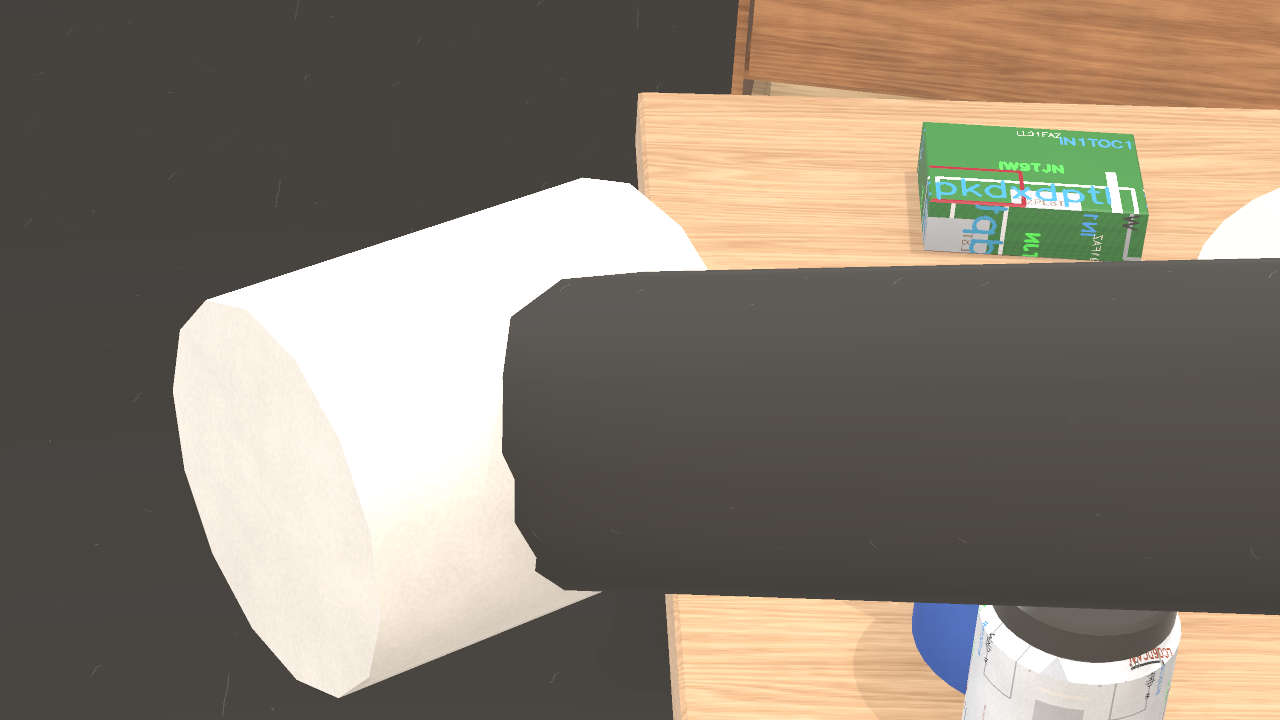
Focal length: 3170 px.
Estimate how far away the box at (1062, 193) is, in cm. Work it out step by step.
True size ≈ 9.9 cm
Edge pixels: (918, 185), (1145, 199)
Size in the image = √((1145 − 918)² + (199 − 185)²) = 227 px
Distance = focal length × true size / size in the image = 3170 × 9.9 / 227 = 138.3 cm
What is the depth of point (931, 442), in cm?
47.6
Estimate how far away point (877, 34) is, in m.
2.226
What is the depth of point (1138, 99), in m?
2.231
